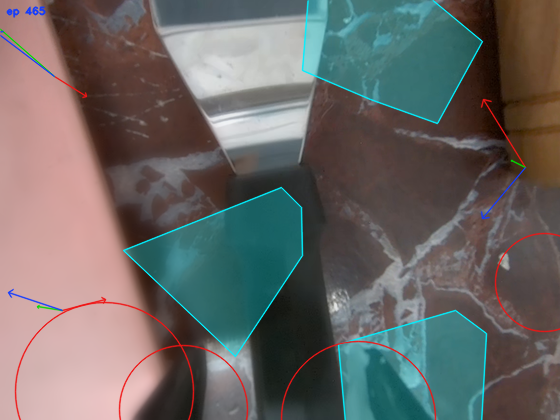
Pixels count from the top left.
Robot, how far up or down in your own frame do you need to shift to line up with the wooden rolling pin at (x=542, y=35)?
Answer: 3.1 inches up.
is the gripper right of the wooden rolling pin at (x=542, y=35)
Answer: No.
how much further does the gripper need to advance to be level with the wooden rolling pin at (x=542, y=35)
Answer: 2.2 inches.
